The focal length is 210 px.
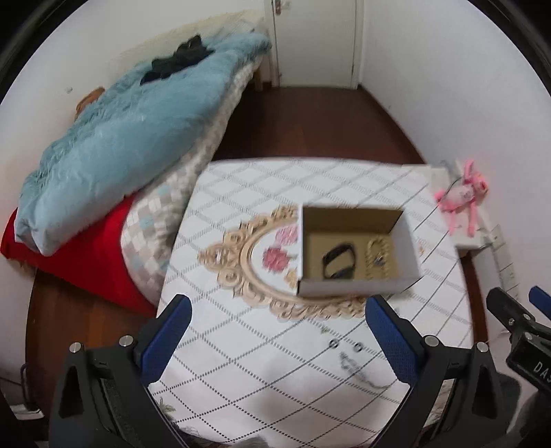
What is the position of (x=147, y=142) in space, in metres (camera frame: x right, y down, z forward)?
(-0.283, -0.201, 0.370)

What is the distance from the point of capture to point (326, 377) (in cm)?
23.8

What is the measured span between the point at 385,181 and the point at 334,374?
398 millimetres

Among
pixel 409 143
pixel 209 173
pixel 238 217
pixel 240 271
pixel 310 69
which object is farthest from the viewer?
pixel 310 69

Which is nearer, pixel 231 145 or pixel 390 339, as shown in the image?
pixel 390 339

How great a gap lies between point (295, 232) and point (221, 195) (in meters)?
0.176

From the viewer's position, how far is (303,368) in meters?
0.249

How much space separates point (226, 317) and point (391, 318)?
0.264 m

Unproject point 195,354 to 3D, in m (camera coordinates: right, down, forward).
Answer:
(-0.121, 0.180, 0.264)

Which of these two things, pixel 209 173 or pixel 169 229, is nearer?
pixel 169 229

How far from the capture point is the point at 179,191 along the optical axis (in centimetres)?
45.2

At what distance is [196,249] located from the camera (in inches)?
14.18

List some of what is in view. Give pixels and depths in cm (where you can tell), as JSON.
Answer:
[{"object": "black bracelet", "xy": [339, 263]}, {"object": "thin silver necklace", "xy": [358, 368]}, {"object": "white diamond-patterned cloth", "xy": [261, 372], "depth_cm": 24.9}, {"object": "gold chain", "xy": [378, 258]}, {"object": "pink plush toy", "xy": [463, 196]}, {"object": "light blue blanket", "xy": [113, 144], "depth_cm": 32.5}]

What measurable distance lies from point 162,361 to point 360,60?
2441 mm

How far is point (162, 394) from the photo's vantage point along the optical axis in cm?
22.2

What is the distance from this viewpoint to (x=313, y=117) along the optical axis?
4.602 feet

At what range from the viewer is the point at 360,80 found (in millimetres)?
1674

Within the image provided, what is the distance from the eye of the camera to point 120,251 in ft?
1.100
